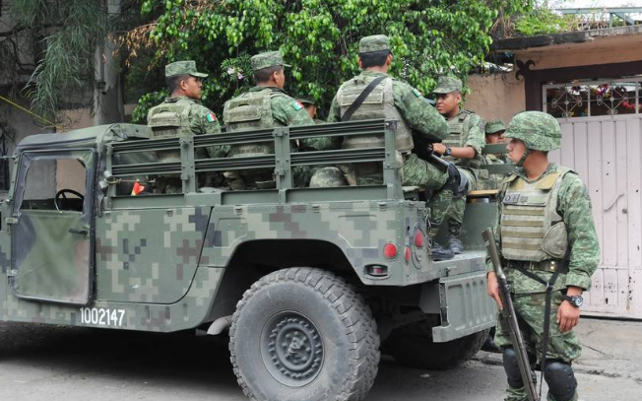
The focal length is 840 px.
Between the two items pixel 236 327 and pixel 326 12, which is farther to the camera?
pixel 326 12

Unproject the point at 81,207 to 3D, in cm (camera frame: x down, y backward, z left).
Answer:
(5, -652, 188)

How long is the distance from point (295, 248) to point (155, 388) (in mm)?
1606

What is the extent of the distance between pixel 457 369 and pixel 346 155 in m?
2.39

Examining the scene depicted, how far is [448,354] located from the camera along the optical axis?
6455 millimetres

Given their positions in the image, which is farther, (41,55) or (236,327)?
(41,55)

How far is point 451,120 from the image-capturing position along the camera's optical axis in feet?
22.3

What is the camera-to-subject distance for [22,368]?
266 inches

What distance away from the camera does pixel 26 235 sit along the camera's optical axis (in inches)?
250

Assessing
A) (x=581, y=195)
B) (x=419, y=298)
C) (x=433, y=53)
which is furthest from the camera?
(x=433, y=53)

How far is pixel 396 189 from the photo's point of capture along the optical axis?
498 centimetres

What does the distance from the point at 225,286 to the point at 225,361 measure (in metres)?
1.72

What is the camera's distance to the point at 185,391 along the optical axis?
237 inches

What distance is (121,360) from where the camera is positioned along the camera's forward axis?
716 cm

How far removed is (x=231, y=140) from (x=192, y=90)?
1.09 metres

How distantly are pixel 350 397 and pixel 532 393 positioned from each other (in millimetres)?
1161

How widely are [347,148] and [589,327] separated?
4.10 meters

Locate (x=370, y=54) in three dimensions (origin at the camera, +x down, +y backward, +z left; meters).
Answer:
(-0.95, -5.52, -0.32)

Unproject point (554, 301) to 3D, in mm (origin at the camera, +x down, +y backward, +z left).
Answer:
(512, -4253, -1179)

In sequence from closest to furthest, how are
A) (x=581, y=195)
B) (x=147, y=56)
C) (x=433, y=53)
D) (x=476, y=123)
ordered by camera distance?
(x=581, y=195) → (x=476, y=123) → (x=433, y=53) → (x=147, y=56)

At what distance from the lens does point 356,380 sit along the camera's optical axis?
16.1ft

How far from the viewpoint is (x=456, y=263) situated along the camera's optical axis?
17.3ft

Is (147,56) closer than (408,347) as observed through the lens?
No
